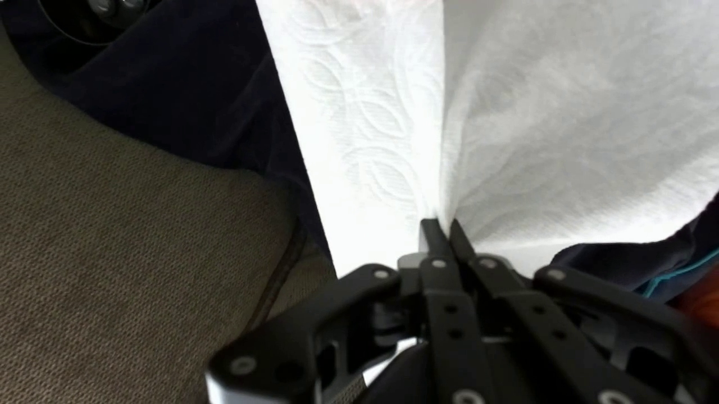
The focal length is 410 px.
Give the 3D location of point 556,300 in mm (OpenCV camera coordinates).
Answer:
(54, 27, 114)

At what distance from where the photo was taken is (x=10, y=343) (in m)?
0.259

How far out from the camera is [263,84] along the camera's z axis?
31.1cm

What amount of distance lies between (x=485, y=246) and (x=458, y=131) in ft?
0.167

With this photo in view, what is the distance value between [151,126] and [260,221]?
0.122 meters

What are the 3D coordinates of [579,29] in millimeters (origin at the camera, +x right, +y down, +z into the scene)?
(86, -69, 162)

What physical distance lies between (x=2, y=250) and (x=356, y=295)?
0.951 ft

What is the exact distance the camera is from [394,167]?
179 millimetres

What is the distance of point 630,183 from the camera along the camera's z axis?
0.581ft

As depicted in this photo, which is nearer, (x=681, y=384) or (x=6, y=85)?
(x=681, y=384)

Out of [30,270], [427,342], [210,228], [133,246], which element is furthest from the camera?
[210,228]

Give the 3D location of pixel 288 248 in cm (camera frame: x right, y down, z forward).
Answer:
(-7.2, 4.4, 40.3)

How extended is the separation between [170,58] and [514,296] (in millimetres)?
306

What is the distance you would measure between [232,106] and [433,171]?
0.710 ft

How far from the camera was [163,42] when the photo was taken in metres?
0.303

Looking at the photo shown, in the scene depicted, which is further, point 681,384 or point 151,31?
point 151,31

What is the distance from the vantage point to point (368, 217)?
0.192 meters

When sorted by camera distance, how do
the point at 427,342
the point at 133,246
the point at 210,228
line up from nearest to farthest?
the point at 427,342, the point at 133,246, the point at 210,228

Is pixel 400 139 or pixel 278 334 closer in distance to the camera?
pixel 278 334

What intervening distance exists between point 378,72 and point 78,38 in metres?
0.268

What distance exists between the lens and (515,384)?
83 millimetres

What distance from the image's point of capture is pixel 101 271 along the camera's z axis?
0.978 feet

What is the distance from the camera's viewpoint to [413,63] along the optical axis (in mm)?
164
